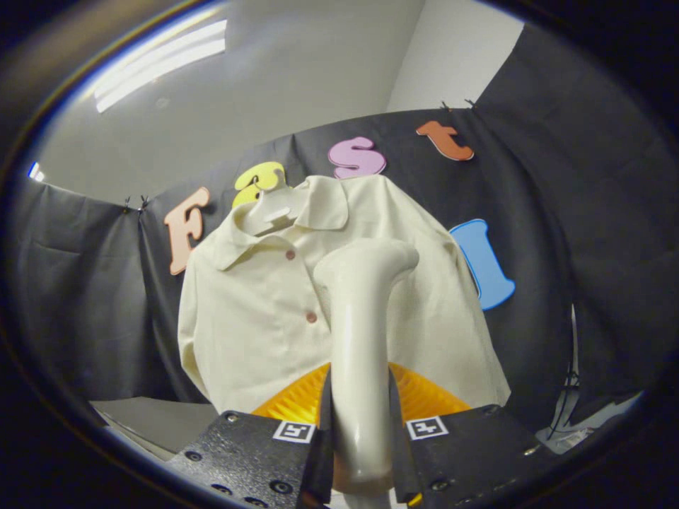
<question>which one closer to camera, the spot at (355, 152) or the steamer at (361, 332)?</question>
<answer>steamer at (361, 332)</answer>
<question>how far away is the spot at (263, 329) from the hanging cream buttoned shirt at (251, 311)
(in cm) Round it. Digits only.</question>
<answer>3</answer>
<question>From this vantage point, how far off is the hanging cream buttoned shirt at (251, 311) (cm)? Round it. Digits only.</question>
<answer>29</answer>
